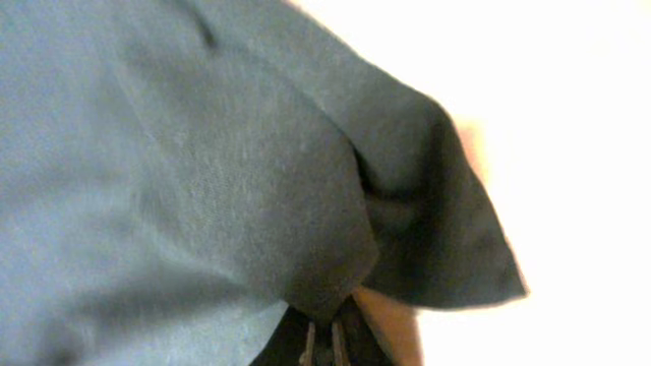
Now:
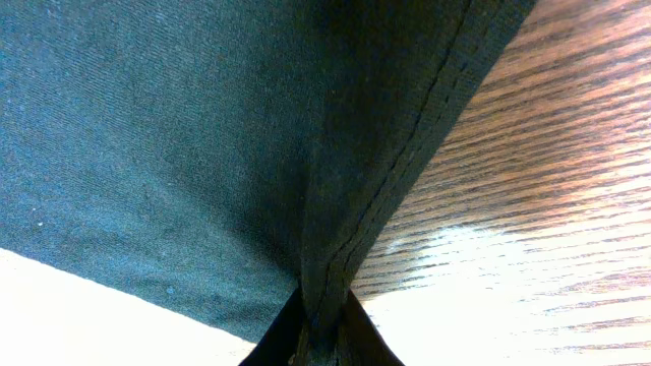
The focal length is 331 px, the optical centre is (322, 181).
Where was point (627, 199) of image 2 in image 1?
out of view
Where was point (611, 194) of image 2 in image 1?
out of view
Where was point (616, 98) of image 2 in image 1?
out of view
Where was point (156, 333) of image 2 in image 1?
out of view
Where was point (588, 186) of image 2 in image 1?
out of view
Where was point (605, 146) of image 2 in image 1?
out of view
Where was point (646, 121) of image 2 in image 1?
out of view
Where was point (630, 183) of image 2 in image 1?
out of view
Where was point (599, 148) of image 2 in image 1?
out of view
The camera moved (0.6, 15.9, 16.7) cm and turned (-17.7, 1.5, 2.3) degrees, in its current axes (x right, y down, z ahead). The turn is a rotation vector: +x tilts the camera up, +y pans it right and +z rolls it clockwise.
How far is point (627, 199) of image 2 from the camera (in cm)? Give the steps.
In image 1: out of view, so can't triangulate
Estimated depth ≈ 7.1 cm
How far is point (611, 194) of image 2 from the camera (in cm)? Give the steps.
In image 1: out of view, so can't triangulate
Estimated depth ≈ 7.1 cm
